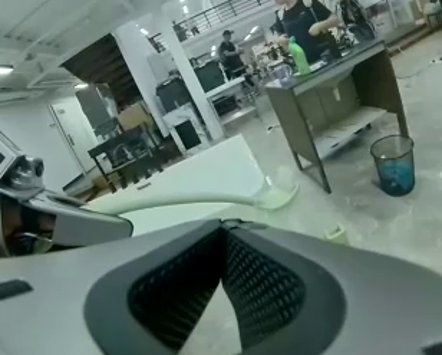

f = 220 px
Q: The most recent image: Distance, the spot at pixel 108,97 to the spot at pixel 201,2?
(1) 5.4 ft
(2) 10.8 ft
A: 2
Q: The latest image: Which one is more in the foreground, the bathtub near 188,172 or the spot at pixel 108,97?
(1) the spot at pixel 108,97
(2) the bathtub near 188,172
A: 2
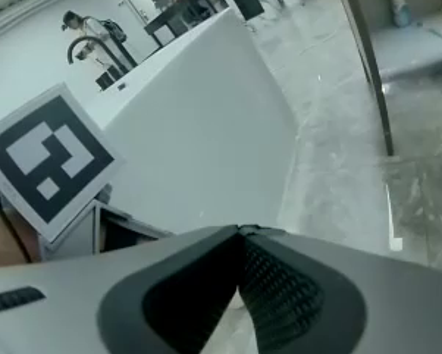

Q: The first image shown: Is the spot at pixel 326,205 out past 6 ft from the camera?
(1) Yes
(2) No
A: 2
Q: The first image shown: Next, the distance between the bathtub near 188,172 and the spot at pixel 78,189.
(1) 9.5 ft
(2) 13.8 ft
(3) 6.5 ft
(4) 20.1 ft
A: 2
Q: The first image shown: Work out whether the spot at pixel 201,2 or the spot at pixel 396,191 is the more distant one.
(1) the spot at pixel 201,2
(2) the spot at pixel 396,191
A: 1
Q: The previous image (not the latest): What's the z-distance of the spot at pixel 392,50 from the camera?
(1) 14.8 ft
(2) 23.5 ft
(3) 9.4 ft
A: 3
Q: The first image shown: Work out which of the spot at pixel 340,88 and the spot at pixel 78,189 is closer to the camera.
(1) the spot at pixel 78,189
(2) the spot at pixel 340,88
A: 2
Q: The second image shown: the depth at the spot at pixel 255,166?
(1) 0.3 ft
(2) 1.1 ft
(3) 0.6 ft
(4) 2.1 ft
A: 4
